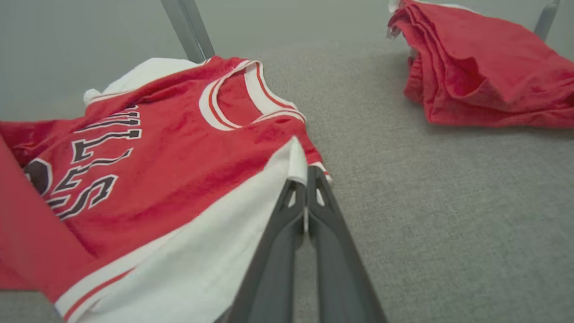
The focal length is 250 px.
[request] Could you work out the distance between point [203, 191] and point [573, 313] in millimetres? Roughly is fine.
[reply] About 210 mm
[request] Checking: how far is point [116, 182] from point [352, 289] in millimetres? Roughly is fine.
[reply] About 198 mm
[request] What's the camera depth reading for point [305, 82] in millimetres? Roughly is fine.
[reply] About 268 mm
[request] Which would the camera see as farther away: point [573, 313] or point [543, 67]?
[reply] Point [543, 67]
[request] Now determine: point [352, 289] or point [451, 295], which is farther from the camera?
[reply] Point [451, 295]
